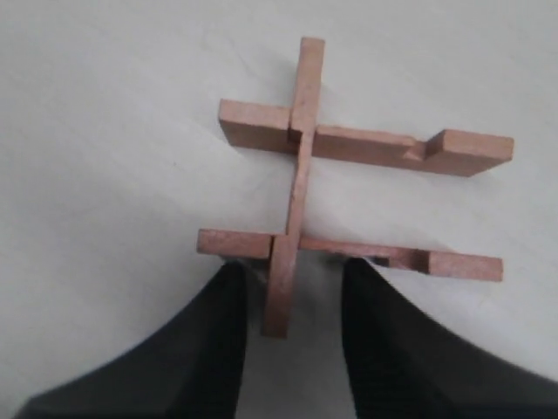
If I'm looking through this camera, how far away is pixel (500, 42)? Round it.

14 cm.

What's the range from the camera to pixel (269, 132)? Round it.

11 cm.

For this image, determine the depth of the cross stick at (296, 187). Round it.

10 cm.

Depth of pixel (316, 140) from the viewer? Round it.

11 cm.

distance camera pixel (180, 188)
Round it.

13 cm.

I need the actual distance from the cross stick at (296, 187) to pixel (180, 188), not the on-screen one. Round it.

4 cm.

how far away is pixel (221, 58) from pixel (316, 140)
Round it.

5 cm.

